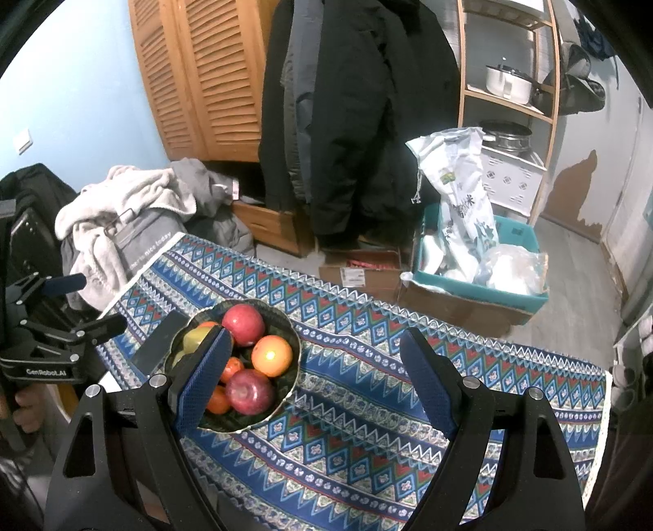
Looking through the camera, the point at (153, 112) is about 86 cm away.
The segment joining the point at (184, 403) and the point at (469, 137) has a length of 65 cm.
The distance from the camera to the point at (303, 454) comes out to 26 cm.
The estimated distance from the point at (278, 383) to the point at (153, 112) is 128 cm.
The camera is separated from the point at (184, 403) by 7 cm.
